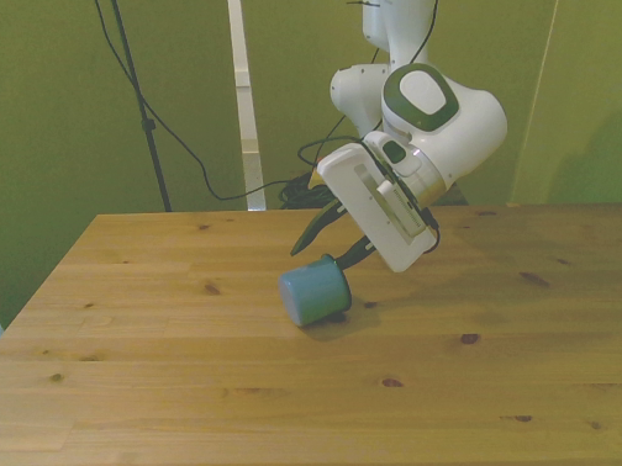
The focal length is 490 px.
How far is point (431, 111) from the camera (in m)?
0.65
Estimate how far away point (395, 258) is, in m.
0.70
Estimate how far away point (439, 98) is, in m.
0.65
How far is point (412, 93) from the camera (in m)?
0.65
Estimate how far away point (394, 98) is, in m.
0.66
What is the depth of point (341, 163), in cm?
64.3
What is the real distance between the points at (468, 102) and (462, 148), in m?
0.07
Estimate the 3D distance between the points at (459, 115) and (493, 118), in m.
0.04
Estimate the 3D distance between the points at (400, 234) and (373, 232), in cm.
4.1
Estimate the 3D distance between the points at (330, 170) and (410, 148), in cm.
11.6
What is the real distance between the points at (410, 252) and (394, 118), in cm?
18.9
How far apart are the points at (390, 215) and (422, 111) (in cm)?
14.4
